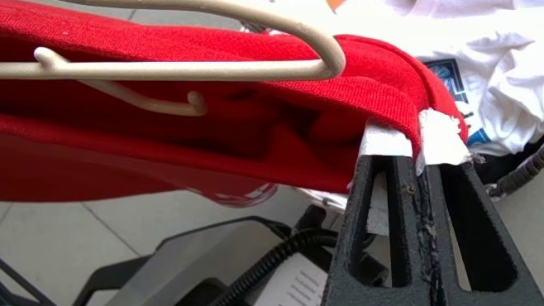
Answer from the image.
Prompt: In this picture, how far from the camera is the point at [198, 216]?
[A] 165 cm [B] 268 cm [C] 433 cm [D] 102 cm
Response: [D] 102 cm

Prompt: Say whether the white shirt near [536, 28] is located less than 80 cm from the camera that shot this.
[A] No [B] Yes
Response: [B] Yes

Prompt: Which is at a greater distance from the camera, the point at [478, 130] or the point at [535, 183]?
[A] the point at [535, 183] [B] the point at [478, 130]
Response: [A] the point at [535, 183]

